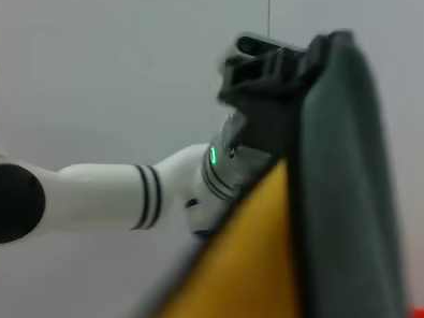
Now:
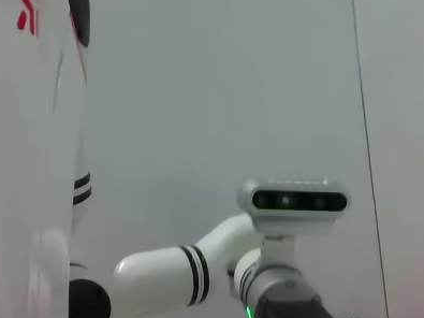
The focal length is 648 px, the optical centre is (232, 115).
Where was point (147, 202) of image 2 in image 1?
[18, 150]
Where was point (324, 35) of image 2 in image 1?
[233, 0]
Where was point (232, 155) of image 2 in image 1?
[118, 111]
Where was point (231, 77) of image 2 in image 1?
[128, 30]
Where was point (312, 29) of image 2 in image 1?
out of view
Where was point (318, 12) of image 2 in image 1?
out of view
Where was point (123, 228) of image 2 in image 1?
out of view
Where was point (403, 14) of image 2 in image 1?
out of view
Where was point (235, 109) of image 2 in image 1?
[129, 63]
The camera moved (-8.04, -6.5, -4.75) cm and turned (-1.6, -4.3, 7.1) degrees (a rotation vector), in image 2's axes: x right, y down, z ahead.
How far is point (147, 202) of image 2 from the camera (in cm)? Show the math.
Same point in image 1: (18, 150)
Lens distortion: small
Without the rotation = (18, 150) rotated by (1.6, 4.3, -7.1) degrees = (76, 154)
Shift in x = 76 - 147 = -71 px
Pixels from centre = 76 - 232 = -156 px
Depth = (focal length * move right - pixels from centre * move ahead) / shift = (648 * (-8.04) - (-156) * (-4.75)) / (-71) = (-5209.92 - 741) / (-71) = -5950.92 / (-71) = 83.8 cm
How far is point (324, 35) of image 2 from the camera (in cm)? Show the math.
Same point in image 1: (233, 0)
Lens distortion: small
Without the rotation = (233, 0) rotated by (1.6, 4.3, -7.1) degrees = (266, -21)
Shift in x = 266 - 324 = -58 px
Pixels from centre = 266 - 232 = 34 px
Depth = (focal length * move right - pixels from centre * move ahead) / shift = (648 * (-8.04) - 34 * (-4.75)) / (-58) = (-5209.92 - (-161.5)) / (-58) = -5048.42 / (-58) = 87.0 cm
